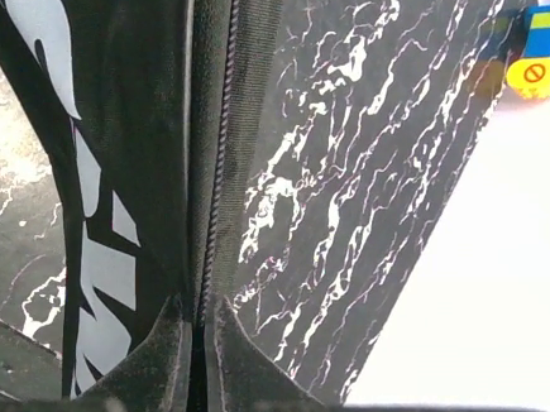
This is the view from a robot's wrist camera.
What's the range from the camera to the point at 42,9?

15.2 cm.

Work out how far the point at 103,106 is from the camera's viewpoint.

14.2 cm.

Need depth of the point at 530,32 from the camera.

75.6 cm.

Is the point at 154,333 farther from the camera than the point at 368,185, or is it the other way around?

The point at 368,185.

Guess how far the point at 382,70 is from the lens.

55.1 cm.

